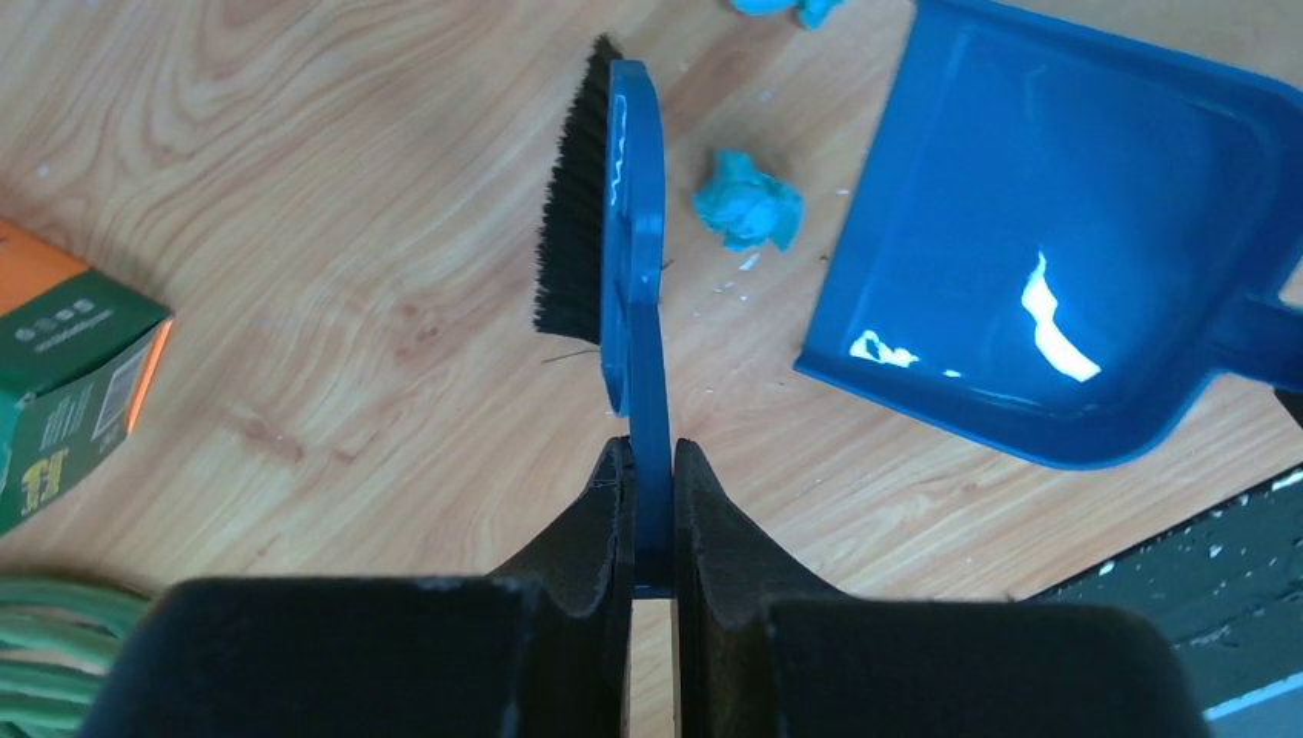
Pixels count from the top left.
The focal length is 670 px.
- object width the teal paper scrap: 0.033 meters
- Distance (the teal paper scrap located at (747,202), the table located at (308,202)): 0.150 meters
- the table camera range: 0.227 meters
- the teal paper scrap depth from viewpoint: 0.201 meters
